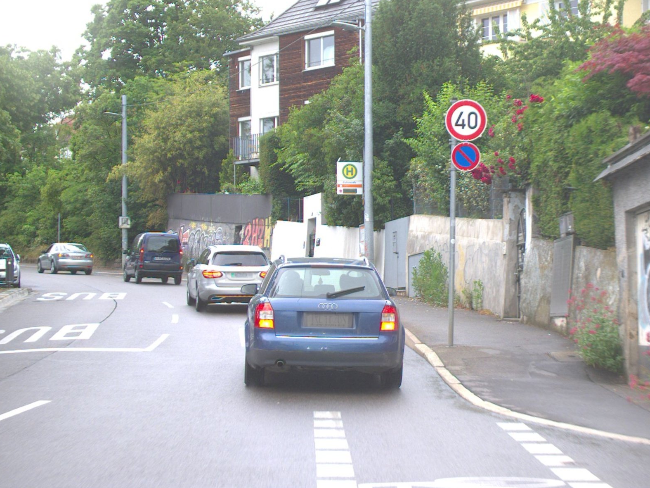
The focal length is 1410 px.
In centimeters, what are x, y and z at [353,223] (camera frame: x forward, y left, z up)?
(4452, -91, 64)

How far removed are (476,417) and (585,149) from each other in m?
9.01

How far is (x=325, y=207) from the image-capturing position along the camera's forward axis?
4821 centimetres

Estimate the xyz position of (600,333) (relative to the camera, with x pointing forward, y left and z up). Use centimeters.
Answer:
(1825, -357, -114)

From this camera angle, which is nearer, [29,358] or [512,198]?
[29,358]

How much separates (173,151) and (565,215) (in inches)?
1784

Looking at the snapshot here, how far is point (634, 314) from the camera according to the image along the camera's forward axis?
715 inches

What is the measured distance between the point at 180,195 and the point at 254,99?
615 centimetres

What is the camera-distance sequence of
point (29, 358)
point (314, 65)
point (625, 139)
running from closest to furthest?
point (29, 358) < point (625, 139) < point (314, 65)

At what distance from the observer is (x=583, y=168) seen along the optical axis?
22847mm

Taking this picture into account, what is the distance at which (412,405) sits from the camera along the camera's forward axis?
1399 cm

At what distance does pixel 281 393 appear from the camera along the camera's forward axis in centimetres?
1488

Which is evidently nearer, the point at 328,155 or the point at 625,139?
the point at 625,139

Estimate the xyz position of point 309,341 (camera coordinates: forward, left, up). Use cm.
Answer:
(1414, 16, -97)

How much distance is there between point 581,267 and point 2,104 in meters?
24.9

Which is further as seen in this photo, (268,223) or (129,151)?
(129,151)

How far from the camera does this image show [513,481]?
30.2 ft

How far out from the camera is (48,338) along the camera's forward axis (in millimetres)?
23121

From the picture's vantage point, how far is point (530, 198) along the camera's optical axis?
26667 millimetres

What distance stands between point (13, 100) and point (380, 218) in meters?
12.0

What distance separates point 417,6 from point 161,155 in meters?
29.7

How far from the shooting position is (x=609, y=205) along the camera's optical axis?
67.5 feet

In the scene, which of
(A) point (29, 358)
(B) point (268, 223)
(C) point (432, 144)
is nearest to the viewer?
(A) point (29, 358)
